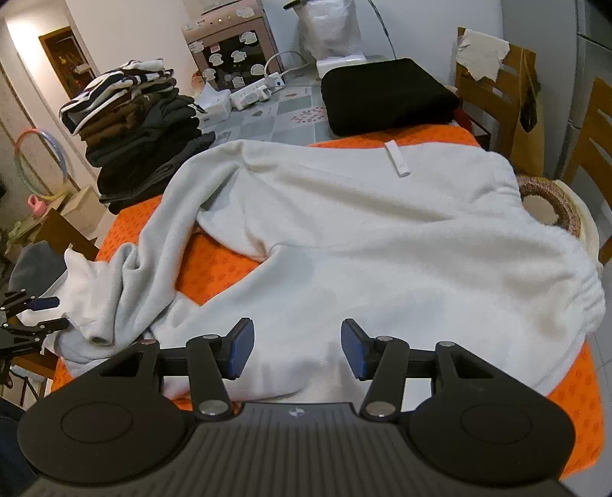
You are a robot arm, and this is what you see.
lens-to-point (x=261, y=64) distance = 80.7 cm
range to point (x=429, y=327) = 24.6 cm
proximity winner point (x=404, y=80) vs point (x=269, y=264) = point (x=269, y=264)
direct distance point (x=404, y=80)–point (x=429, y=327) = 52.5 cm
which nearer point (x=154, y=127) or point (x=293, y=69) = point (x=154, y=127)
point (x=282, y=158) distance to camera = 48.7 cm
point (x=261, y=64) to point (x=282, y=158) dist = 58.7 cm
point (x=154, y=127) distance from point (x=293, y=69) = 60.0 cm
